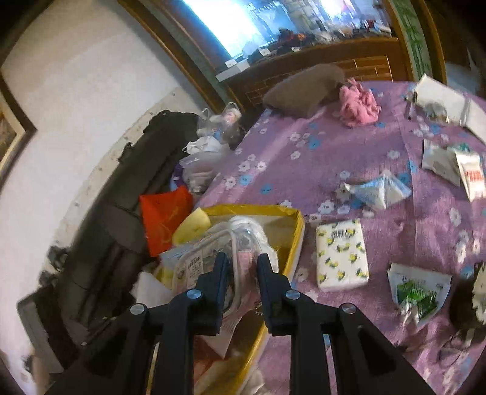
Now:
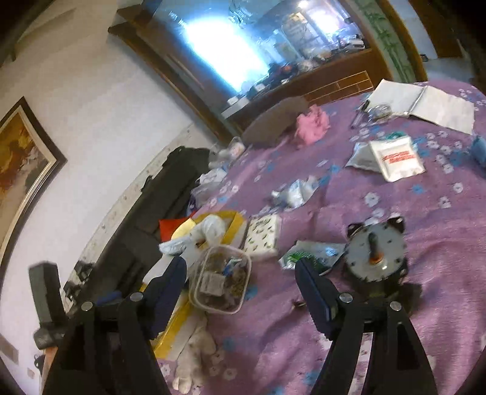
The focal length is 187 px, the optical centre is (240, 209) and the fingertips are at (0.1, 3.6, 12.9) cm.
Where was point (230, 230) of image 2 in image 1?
[296, 242]
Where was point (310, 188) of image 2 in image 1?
[398, 189]
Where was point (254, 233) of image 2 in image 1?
[333, 251]
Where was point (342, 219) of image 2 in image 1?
[436, 239]
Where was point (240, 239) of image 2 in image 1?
[299, 253]
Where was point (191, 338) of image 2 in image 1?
out of view
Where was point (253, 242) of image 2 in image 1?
[336, 266]
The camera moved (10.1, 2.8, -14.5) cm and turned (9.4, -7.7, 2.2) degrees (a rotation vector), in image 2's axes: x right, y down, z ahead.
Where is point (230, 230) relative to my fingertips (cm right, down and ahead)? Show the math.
Match in image 1: (296, 242)
Lens distortion: small
Corrected for the turn = (296, 242) rotated by (-9.4, 7.7, -2.2) degrees = (330, 275)
Disparity in x = 330 - 230 = 100 px
Pixels from centre = 330 - 240 = 90 px
Depth = (focal length * move right - pixels from centre * move ahead) / disparity = (187 * 10.1 - 90 * (-14.5)) / 100 = (1888.7 - (-1305)) / 100 = 3193.7 / 100 = 31.9 cm
Right of the camera = (x - centre x) * depth / focal length = (230 - 240) * 31.9 / 187 = -1.7 cm
Down from the camera = (y - centre y) * depth / focal length = (230 - 209) * 31.9 / 187 = 3.6 cm
Offset = (right, down, depth) - fingertips = (-1.7, 3.6, 31.9) - (0.1, 3.6, 12.9) = (-1.8, 0.0, 19.0) cm
If I closed now, would that point be between the fingertips? no
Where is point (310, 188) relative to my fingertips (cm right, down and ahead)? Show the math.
Match in image 1: (398, 189)
Lens distortion: too large to triangulate
Depth by eye: about 28.5 cm
Right of the camera: about 11.4 cm
Down from the camera: about -3.5 cm
Offset = (right, down, depth) - fingertips = (11.4, -3.5, 28.5) - (0.1, 3.6, 12.9) = (11.3, -7.1, 15.6) cm
If I closed now, would that point be between the fingertips? no
